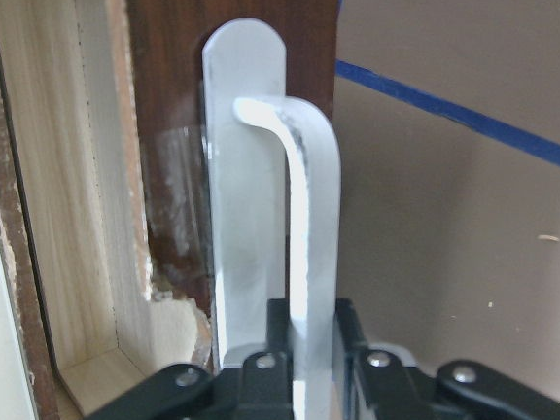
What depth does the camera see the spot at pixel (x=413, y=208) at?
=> 28.9 cm
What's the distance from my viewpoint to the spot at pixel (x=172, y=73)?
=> 12.0 cm
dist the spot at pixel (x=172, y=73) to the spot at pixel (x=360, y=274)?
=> 24.7 cm
